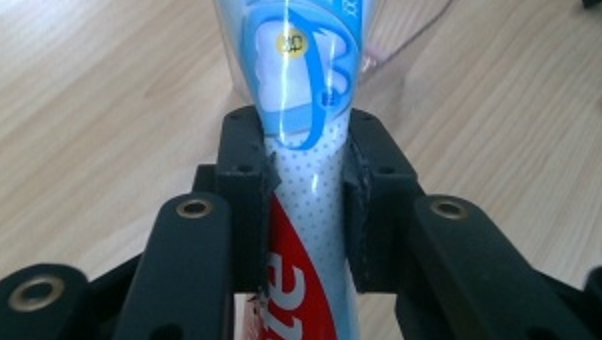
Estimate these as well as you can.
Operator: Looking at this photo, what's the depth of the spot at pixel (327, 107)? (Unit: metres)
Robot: 0.091 m
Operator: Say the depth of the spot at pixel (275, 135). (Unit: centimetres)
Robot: 9.1 cm
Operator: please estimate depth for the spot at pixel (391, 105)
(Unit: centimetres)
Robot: 30.7 cm
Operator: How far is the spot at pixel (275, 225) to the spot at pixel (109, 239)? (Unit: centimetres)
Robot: 20.8 cm
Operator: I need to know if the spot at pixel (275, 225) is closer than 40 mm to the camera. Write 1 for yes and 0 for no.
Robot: 0
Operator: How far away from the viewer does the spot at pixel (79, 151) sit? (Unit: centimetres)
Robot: 27.8 cm
